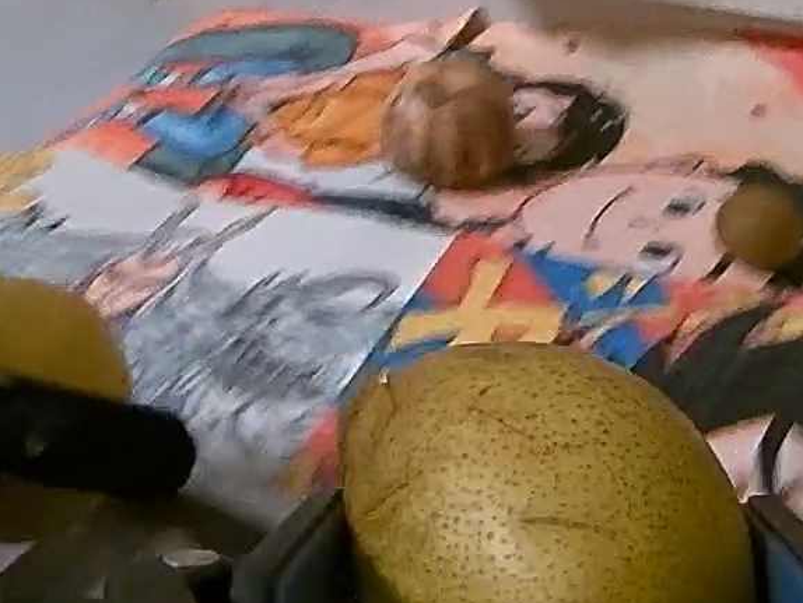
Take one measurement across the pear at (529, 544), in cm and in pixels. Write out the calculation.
Physical size ≈ 4.7 cm
Opposite edges: (358, 576), (739, 506)
Size in the image = √((739 − 358)² + (576 − 506)²) = 387 px
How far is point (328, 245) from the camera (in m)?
0.360
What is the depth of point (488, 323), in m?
0.317
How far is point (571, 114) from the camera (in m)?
0.433
